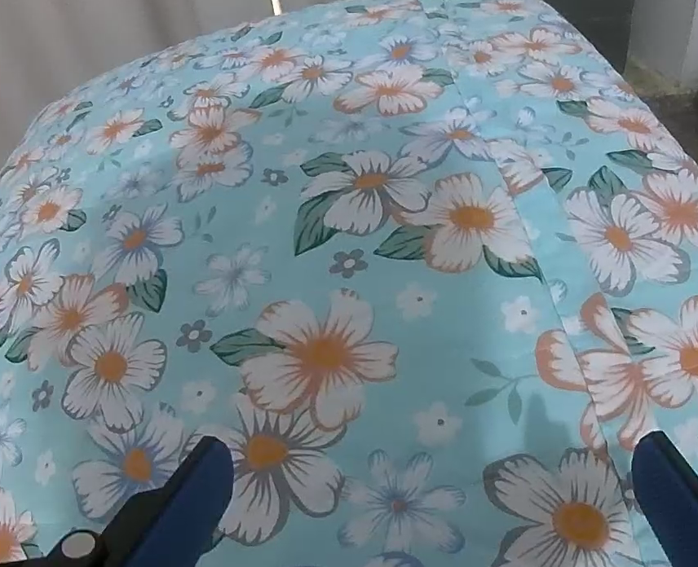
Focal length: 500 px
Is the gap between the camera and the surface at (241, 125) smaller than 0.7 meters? yes
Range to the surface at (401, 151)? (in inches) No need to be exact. Seen from the camera, the surface at (401, 151) lies at a depth of 12 inches.
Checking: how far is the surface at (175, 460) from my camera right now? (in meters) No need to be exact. From the lens, the surface at (175, 460) is about 0.20 meters away.
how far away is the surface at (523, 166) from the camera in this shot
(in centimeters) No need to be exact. The distance between the lens and the surface at (523, 166) is 27 centimeters.
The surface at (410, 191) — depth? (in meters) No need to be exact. The estimated depth of the surface at (410, 191) from the camera is 0.27 meters.
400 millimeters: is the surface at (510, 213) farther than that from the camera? no
